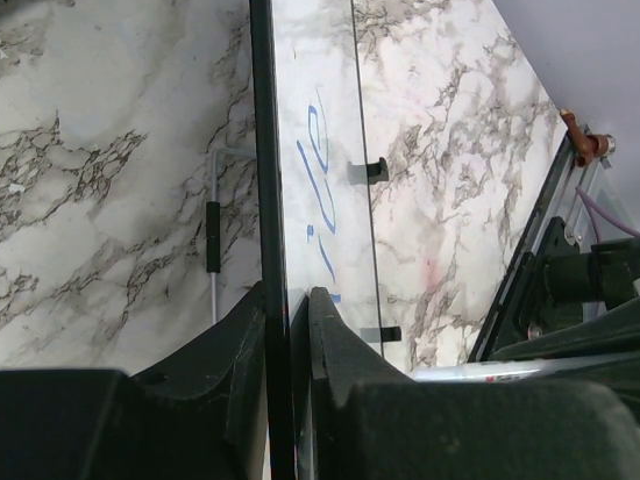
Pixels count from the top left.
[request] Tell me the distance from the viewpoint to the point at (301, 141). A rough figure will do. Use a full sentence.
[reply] Seen from the camera, the point at (301, 141) lies at a depth of 6 in.
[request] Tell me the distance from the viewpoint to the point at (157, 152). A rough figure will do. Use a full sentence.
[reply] Seen from the camera, the point at (157, 152) lies at a depth of 13 in.
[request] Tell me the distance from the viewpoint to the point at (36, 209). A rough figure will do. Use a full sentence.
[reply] Seen from the camera, the point at (36, 209) lies at a depth of 11 in.
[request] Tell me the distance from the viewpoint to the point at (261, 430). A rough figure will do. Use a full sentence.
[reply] Seen from the camera, the point at (261, 430) lies at a depth of 5 in.
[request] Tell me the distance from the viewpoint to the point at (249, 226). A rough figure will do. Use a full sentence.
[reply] Seen from the camera, the point at (249, 226) lies at a depth of 14 in.
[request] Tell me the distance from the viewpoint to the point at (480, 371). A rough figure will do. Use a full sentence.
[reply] Seen from the camera, the point at (480, 371) lies at a depth of 8 in.
